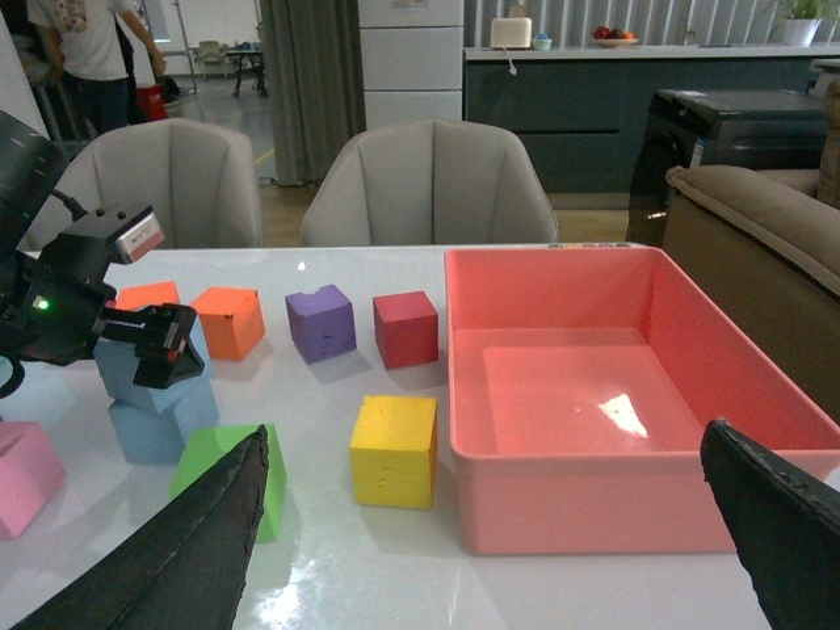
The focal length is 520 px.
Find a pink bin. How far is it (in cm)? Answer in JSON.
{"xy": [593, 360], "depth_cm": 57.7}
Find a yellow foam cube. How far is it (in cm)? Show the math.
Pixel: (395, 433)
Endpoints: (391, 505), (396, 396)
Span in the image = sqrt((396 - 391)^2 + (505 - 396)^2) = 109 px
Physical span: about 8.4 cm
Distance = focal length * physical span / span in the image = 520 * 8.4 / 109 = 40.1 cm
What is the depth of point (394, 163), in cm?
103.9
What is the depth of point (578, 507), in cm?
33.7
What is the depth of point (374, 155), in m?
1.028
